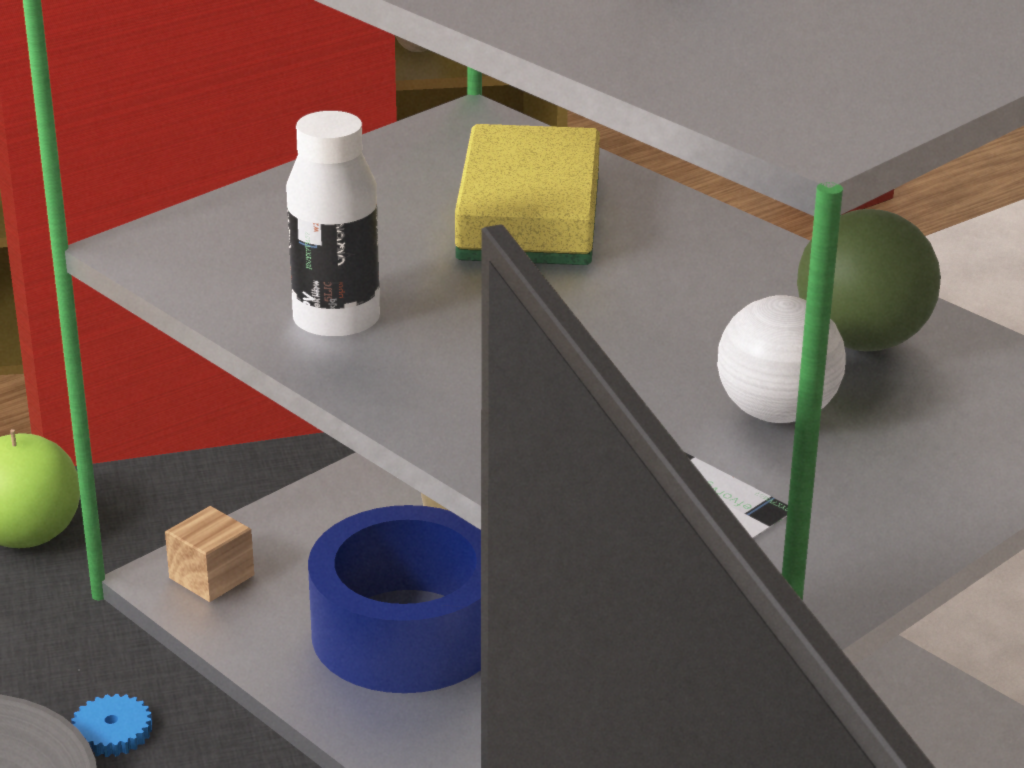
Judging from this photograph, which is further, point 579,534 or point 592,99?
point 592,99

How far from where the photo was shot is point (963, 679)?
45.34 inches

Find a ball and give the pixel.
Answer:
(773, 358)

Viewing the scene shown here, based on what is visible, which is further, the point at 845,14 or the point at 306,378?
the point at 306,378

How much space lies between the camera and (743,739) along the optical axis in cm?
59.7

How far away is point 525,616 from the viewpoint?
0.771 m

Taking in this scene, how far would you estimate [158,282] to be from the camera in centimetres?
108.2

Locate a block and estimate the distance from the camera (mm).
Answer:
(210, 553), 1188 mm

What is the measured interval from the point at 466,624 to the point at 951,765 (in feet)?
0.843

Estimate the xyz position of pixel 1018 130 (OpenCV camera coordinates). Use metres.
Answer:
(0.906, -0.453, 3.877)

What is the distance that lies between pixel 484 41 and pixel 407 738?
1.419 ft

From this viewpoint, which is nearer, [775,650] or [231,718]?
[775,650]

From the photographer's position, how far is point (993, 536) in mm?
902

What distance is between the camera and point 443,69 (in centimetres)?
301.4

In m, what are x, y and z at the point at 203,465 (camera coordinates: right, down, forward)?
(-0.191, 0.050, 1.342)

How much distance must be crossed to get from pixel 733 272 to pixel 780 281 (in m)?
0.025

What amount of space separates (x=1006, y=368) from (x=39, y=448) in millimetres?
555

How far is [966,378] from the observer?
3.312 ft

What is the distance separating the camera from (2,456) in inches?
48.72
